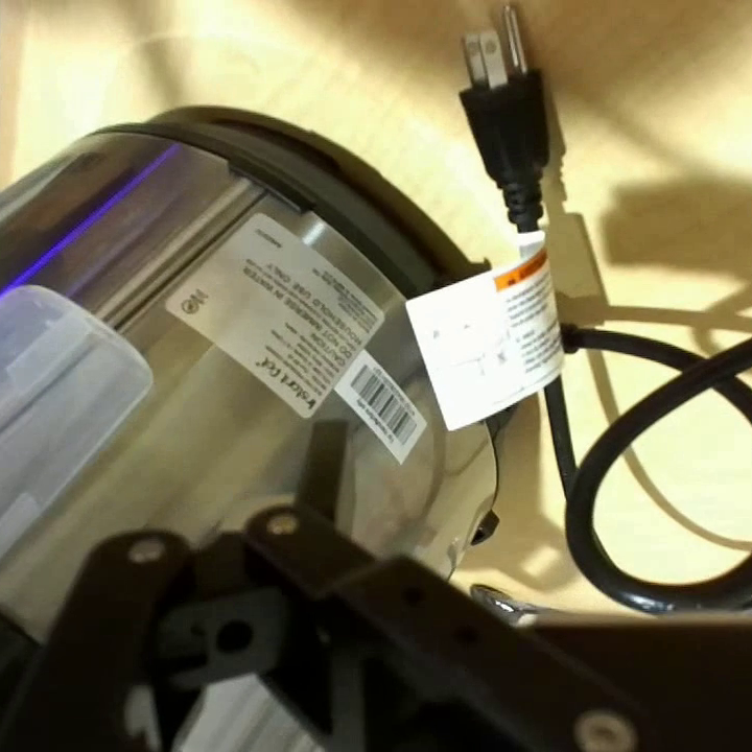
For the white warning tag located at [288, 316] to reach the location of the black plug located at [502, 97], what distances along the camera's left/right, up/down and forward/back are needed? 7.1 cm to the right; 6.8 cm up; 2.1 cm back
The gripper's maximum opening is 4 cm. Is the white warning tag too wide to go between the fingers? yes
